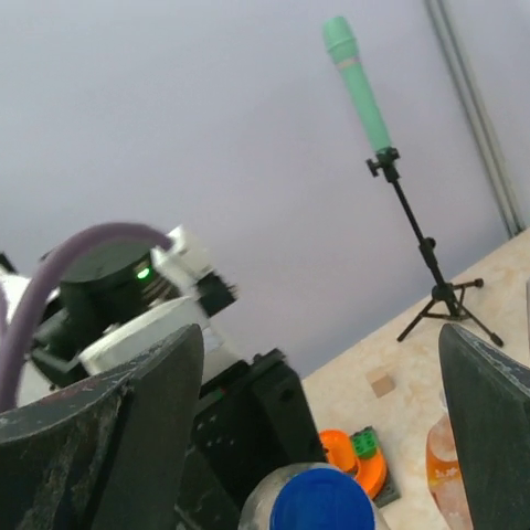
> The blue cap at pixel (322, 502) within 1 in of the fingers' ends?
nope
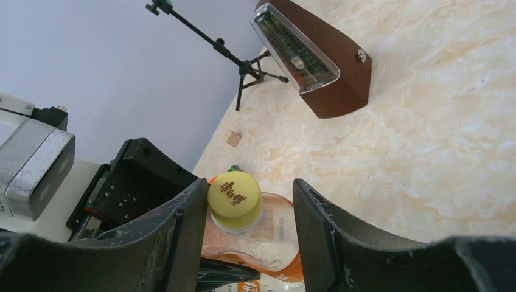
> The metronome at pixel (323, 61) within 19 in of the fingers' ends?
yep
